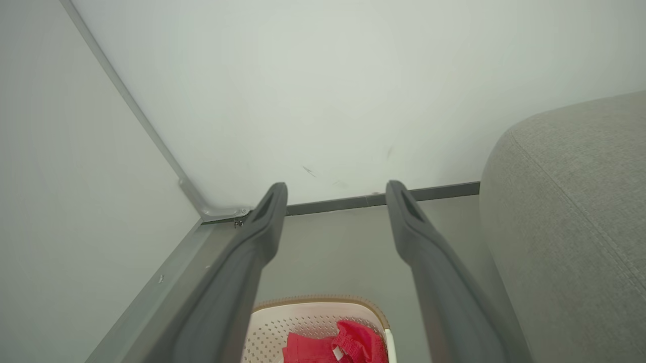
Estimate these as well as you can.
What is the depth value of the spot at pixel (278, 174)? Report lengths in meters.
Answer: 0.871 meters.
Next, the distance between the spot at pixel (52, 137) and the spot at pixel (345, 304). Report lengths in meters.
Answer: 0.829 meters.
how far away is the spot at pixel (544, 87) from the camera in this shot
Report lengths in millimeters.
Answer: 561 millimeters.
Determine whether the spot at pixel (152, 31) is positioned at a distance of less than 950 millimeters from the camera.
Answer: Yes.
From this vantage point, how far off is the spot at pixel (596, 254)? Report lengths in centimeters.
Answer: 22.0 centimeters.
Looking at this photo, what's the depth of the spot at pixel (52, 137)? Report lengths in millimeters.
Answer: 603 millimeters.
